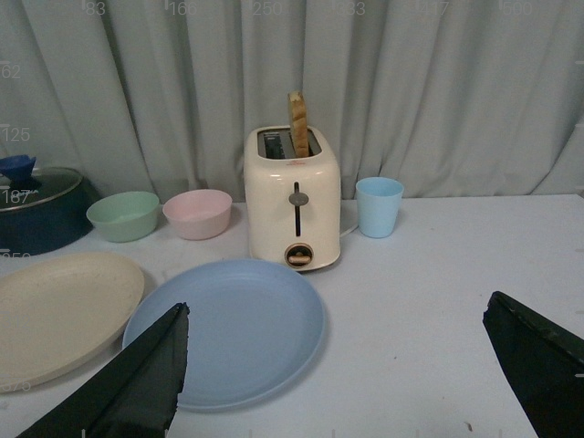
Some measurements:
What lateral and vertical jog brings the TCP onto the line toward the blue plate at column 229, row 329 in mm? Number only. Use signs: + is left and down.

[85, 260]

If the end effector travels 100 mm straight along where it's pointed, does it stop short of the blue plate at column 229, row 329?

yes

